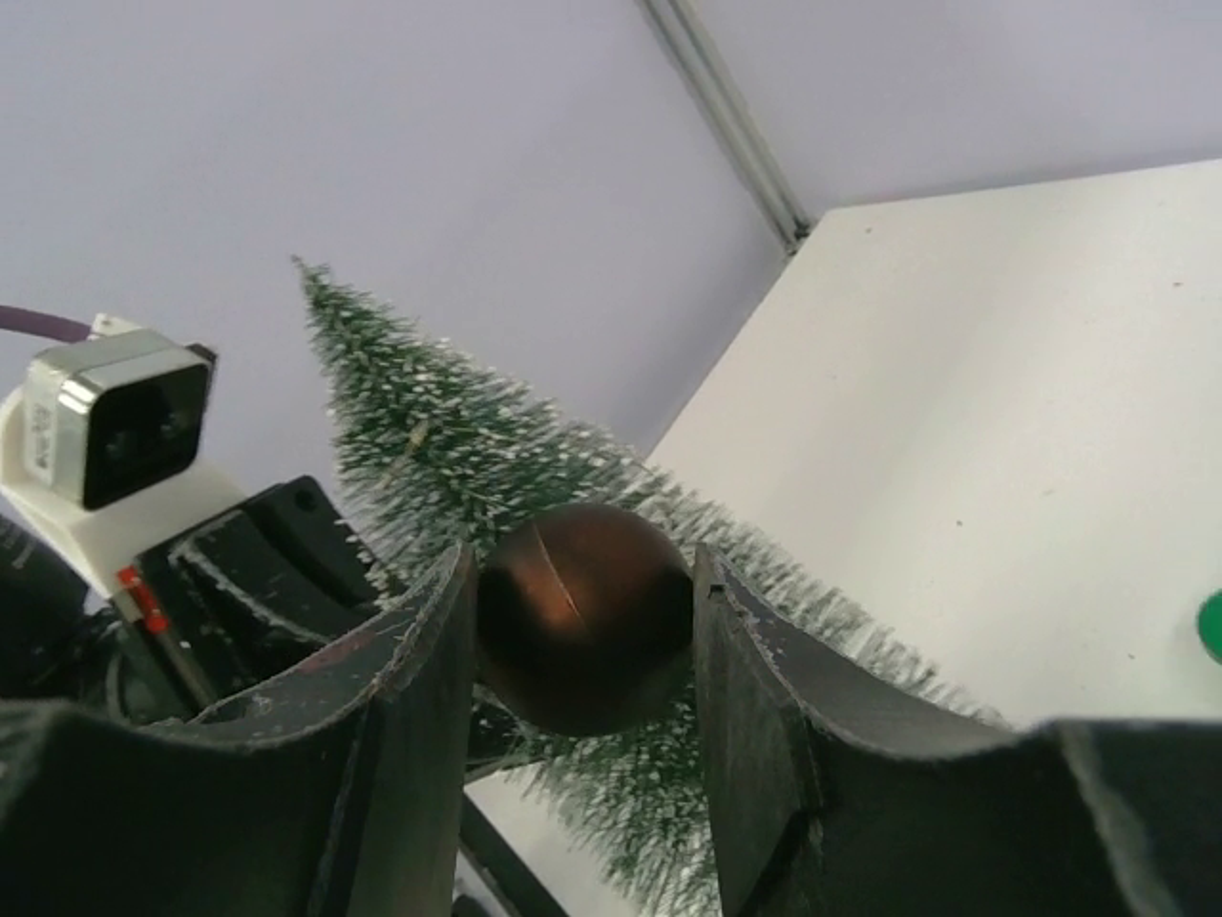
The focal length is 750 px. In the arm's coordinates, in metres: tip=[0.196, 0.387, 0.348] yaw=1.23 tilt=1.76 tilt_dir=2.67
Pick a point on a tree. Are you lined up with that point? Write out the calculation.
Tree: pixel (451, 453)
Going straight down, the gripper lands at: (592, 566)
Offset right in the image ≈ -0.033 m
Offset up in the image ≈ 0.046 m
Image right, in the arm's axes = (cos(yaw), sin(yaw)) = (cos(1.23), sin(1.23)) = (0.334, 0.942)
Image up, in the arm's axes = (-sin(yaw), cos(yaw)) = (-0.942, 0.334)
Move = offset right × image right + offset up × image up = -0.033 × (0.334, 0.942) + 0.046 × (-0.942, 0.334) = (-0.054, -0.016) m
New position = tip + move = (0.196, 0.387) + (-0.054, -0.016) = (0.142, 0.371) m
Length of the move = √((-0.054)² + (-0.016)²) = 0.056 m
Lined up (within 0.02 m)? 0.056 ≥ 0.02, so no
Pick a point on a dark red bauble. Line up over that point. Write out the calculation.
Dark red bauble: pixel (583, 587)
Going straight down, the gripper lands at: (592, 566)
Offset right in the image ≈ 0.002 m
Offset up in the image ≈ -0.012 m
Image right, in the arm's axes = (cos(yaw), sin(yaw)) = (cos(1.23), sin(1.23)) = (0.334, 0.942)
Image up, in the arm's axes = (-sin(yaw), cos(yaw)) = (-0.942, 0.334)
Move = offset right × image right + offset up × image up = 0.002 × (0.334, 0.942) + (-0.012) × (-0.942, 0.334) = (0.012, -0.002) m
New position = tip + move = (0.196, 0.387) + (0.012, -0.002) = (0.208, 0.385) m
Length of the move = √(0.012² + (-0.002)²) = 0.012 m
Lined up before the move (within 0.02 m)? 0.012 < 0.02, so yes
